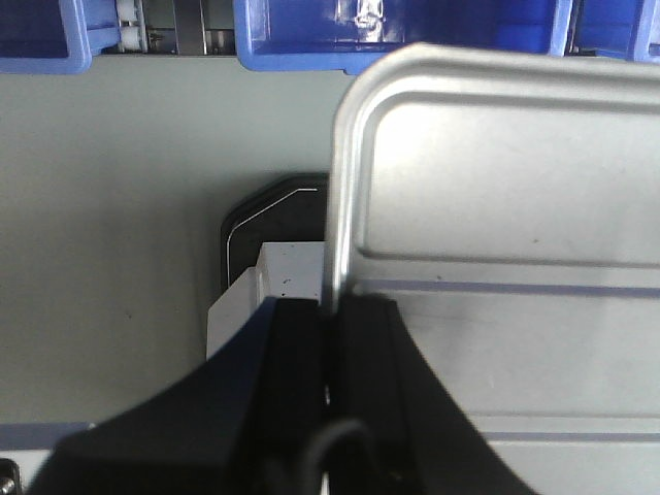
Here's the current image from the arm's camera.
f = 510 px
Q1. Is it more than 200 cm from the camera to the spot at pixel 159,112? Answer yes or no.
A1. No

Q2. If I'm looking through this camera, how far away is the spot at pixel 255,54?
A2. 54.2 cm

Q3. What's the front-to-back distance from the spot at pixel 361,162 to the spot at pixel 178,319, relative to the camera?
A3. 91.9 cm

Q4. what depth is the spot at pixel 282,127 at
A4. 94.9 cm

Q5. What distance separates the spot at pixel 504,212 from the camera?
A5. 13.5 cm

